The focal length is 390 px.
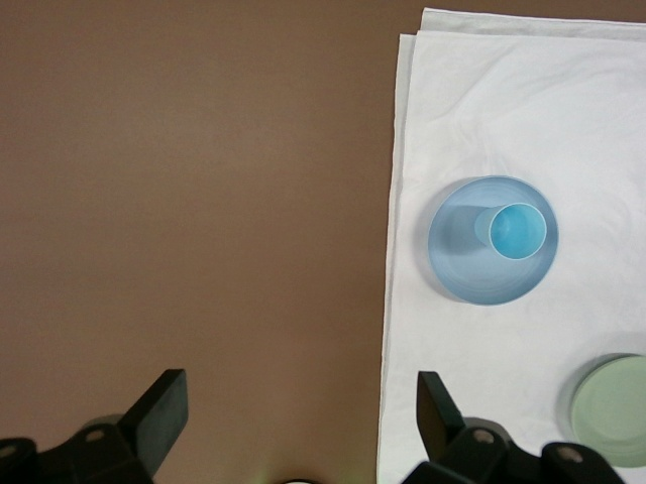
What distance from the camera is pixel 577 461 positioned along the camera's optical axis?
0.302ft

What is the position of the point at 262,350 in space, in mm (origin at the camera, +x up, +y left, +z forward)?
(-170, 103, 637)

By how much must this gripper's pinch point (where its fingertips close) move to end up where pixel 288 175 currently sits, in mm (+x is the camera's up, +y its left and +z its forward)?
(169, 47, 428)

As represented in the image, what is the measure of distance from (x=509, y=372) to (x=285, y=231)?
43.1 cm

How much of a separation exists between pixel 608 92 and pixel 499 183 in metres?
0.201

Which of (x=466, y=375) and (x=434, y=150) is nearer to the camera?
(x=434, y=150)

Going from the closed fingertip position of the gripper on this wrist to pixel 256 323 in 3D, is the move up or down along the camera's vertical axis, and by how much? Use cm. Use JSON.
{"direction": "down", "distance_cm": 6.2}

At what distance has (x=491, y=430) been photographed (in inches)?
4.50

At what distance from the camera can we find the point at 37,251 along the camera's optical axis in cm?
61.6

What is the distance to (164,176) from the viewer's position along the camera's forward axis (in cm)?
59.5

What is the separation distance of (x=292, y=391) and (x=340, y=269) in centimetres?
22.2

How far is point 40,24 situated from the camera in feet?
1.841

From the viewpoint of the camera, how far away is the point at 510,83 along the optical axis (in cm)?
56.4

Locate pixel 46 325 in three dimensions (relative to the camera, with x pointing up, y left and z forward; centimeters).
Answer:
(-12.9, 45.7, 63.4)

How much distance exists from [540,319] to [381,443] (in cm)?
33.2

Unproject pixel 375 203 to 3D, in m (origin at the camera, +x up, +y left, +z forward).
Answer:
(0.066, -0.076, 0.597)

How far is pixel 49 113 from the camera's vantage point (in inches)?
22.90

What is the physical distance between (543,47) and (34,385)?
37.83 inches

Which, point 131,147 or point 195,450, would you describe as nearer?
point 131,147

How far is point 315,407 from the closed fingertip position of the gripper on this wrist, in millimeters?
530

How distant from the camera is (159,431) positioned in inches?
5.00

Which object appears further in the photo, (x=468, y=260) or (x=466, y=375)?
(x=466, y=375)

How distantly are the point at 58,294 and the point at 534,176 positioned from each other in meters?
0.770

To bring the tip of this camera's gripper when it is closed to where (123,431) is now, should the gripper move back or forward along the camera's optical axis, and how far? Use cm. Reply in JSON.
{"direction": "back", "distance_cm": 5.1}

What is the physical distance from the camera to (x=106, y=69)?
0.570m
